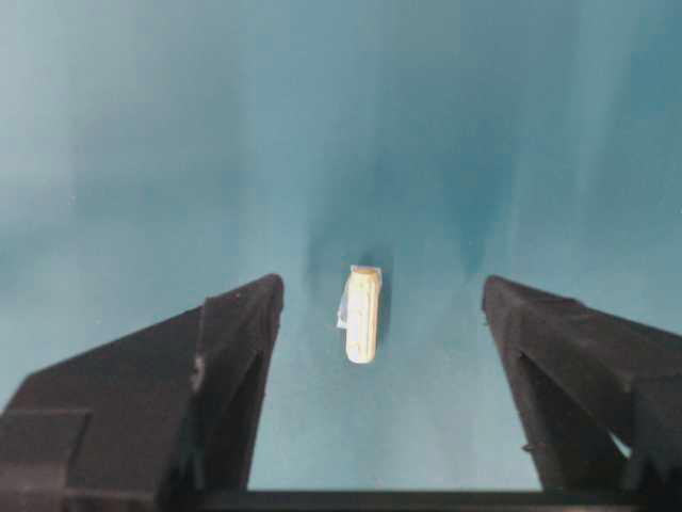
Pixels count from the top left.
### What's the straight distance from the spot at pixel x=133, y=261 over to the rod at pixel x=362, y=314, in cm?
around 5.3 centimetres

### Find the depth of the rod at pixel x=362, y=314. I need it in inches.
around 6.0 inches

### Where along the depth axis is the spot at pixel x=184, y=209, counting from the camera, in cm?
around 15.4 centimetres

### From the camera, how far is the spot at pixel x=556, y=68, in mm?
around 148 millimetres

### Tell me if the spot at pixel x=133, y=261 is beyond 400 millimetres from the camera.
no

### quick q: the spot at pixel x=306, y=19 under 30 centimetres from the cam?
yes

